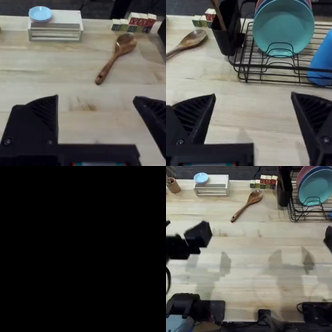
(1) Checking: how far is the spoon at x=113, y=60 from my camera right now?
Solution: 56.5 centimetres
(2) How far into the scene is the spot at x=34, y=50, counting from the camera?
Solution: 55.3 centimetres
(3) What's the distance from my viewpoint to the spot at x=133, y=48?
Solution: 61.7 centimetres
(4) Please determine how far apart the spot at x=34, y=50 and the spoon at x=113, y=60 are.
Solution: 26.3 centimetres
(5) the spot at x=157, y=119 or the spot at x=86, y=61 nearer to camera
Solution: the spot at x=157, y=119
